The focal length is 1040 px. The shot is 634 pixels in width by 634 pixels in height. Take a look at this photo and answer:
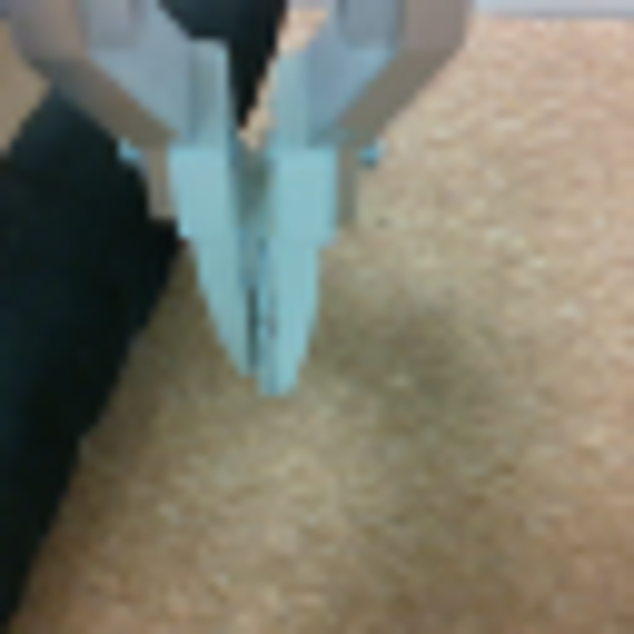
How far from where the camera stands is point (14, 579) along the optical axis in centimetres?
28.2

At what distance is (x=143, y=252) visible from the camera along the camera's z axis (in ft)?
1.05

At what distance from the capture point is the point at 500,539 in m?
0.28

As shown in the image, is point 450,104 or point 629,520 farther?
point 450,104

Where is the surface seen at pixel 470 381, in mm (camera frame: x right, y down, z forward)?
(45, 19, 306)

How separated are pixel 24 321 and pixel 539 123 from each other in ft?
0.61

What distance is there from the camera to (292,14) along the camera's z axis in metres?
0.41

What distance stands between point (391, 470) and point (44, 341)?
0.10 meters

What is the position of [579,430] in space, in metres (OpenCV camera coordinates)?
(0.073, 0.032, 0.291)

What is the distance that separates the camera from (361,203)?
0.35 m

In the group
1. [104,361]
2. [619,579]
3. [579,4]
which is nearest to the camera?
[619,579]

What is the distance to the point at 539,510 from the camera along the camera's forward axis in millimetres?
279

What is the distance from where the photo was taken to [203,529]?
0.29 meters

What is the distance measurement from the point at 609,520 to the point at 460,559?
1.57 inches

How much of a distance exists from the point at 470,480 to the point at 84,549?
110 mm

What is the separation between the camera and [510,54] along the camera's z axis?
383mm

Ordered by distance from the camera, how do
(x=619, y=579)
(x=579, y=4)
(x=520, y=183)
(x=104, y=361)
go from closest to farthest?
1. (x=619, y=579)
2. (x=104, y=361)
3. (x=520, y=183)
4. (x=579, y=4)

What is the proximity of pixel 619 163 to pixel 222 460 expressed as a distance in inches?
6.34

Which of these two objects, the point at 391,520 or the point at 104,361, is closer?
the point at 391,520

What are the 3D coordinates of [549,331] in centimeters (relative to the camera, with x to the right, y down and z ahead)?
(6.9, 0.4, 31.1)

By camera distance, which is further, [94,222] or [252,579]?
[94,222]

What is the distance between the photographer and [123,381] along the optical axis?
0.33 metres

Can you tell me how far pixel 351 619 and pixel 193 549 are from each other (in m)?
0.05
